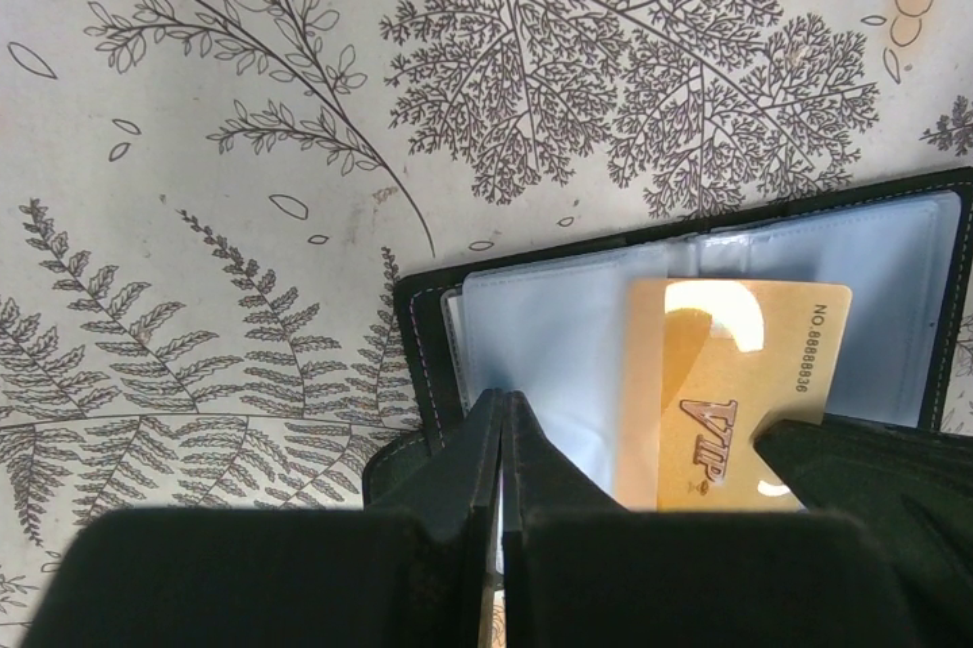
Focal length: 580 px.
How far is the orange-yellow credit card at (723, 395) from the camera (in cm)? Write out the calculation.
True size ~ 5.4 cm
Edges: (624, 388), (825, 403)
Apparent size = sqrt((825 - 624)**2 + (403 - 388)**2) = 202 px
Depth = focal length * true size / apparent size = 580 * 5.4 / 202 = 15.5 cm
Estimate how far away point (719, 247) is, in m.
0.15
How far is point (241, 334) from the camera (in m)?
0.14
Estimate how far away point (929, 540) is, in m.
0.13
